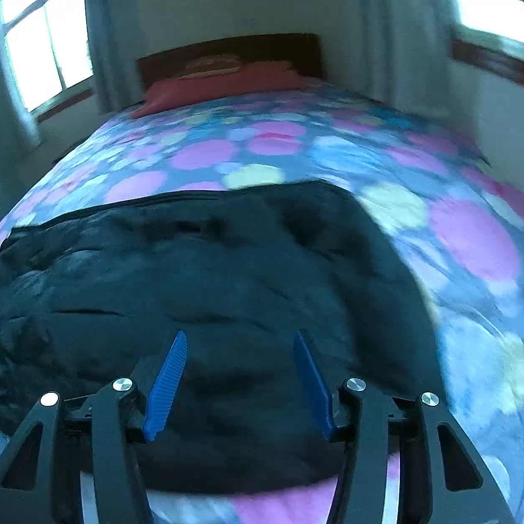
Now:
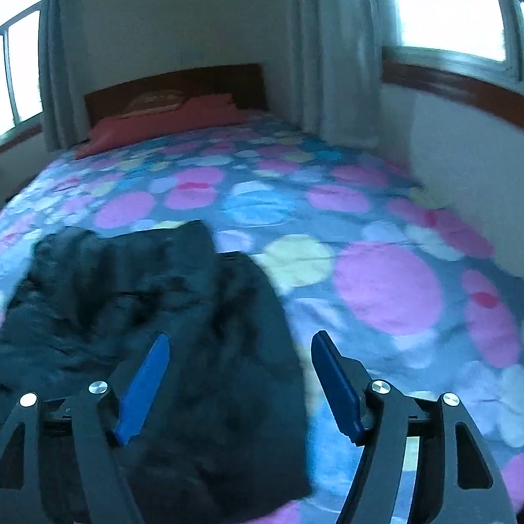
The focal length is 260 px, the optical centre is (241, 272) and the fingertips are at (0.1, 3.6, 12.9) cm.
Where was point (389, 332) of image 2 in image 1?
[484, 278]
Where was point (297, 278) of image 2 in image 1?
[399, 220]
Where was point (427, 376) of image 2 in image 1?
[515, 323]
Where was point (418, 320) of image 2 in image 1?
[504, 271]
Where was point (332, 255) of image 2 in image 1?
[425, 206]
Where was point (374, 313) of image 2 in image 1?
[470, 260]
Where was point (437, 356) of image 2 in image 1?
[521, 307]
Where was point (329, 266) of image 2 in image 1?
[425, 214]
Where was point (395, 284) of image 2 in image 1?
[482, 238]
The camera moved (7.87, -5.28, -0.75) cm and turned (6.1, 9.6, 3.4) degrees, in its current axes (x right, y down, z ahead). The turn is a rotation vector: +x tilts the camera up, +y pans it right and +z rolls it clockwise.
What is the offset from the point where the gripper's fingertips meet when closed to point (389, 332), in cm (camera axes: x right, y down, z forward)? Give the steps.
Match in image 1: (484, 278)
Lens distortion: too large to triangulate
Depth ≈ 25.4 cm
Right of the camera ≈ 16.7 cm
Down from the camera ≈ 6.8 cm
From the fingertips = (right, down, depth) - fingertips = (16.7, 6.8, 25.4) - (0.1, 3.6, 12.9) = (16.6, 3.2, 12.5) cm
If I closed now, would that point be between the fingertips? no
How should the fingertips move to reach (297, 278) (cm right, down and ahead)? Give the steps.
Match in image 1: (399, 220)
Lens distortion: too large to triangulate
Depth ≈ 33.3 cm
Right of the camera = (x - centre x) · depth / focal length = (297 - 241) · 33.3 / 260 = 7.2 cm
Down from the camera = (y - centre y) · depth / focal length = (278 - 272) · 33.3 / 260 = 0.8 cm
From the fingertips = (right, down, depth) - fingertips = (7.2, 0.8, 33.3) - (0.1, 3.6, 12.9) = (7.1, -2.8, 20.4) cm
If I closed now, would that point be between the fingertips? no
